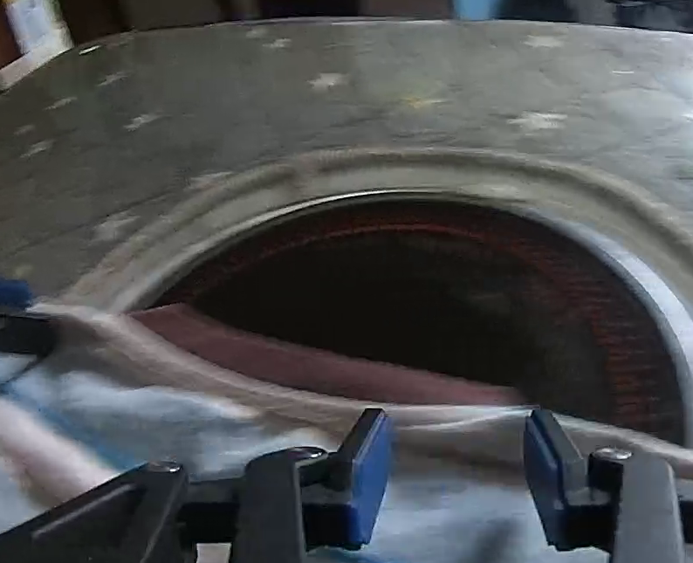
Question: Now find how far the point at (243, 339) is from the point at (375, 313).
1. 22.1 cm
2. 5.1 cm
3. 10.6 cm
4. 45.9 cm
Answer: 2. 5.1 cm

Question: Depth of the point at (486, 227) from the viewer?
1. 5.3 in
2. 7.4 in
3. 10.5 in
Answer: 3. 10.5 in

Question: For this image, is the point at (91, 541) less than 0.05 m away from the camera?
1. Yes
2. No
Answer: 2. No

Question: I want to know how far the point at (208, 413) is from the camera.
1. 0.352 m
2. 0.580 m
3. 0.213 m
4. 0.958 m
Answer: 3. 0.213 m

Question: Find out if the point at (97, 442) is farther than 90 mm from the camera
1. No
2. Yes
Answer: 2. Yes

